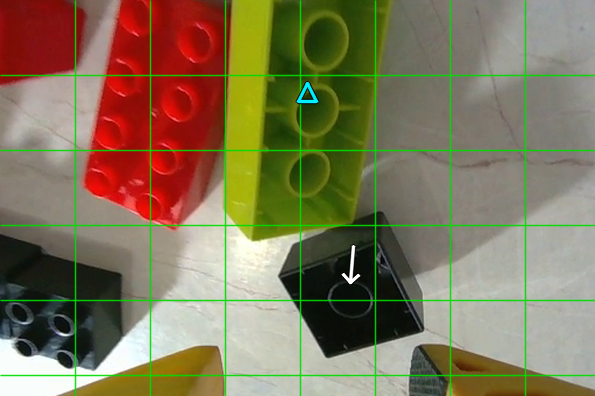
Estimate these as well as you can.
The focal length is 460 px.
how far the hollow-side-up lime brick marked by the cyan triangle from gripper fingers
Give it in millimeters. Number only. 63
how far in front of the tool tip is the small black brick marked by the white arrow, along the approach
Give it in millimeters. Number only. 37
